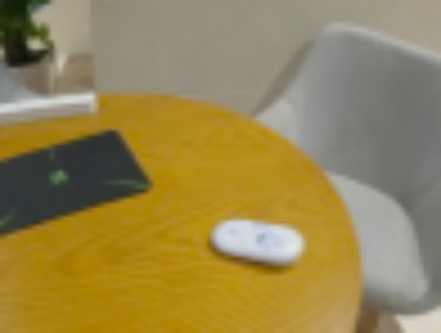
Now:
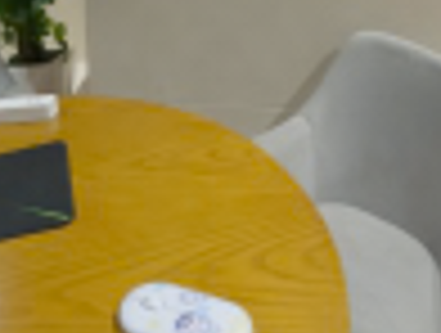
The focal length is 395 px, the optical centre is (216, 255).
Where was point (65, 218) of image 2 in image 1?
[144, 186]
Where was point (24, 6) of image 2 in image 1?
[20, 11]
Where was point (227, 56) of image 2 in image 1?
[216, 51]
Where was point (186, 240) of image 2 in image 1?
[238, 195]
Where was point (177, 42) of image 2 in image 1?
[173, 41]
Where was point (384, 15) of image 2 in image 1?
[350, 8]
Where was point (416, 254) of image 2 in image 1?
[390, 208]
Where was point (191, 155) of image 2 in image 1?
[221, 136]
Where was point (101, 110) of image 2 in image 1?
[134, 104]
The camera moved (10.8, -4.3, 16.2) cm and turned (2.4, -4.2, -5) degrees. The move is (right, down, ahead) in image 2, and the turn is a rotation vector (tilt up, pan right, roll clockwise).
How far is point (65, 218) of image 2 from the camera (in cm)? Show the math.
Same point in image 1: (144, 186)
Lens distortion: too large to triangulate
Depth ≈ 40.5 cm
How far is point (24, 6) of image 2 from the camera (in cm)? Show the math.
Same point in image 1: (20, 11)
Lens distortion: too large to triangulate
Depth ≈ 109.4 cm
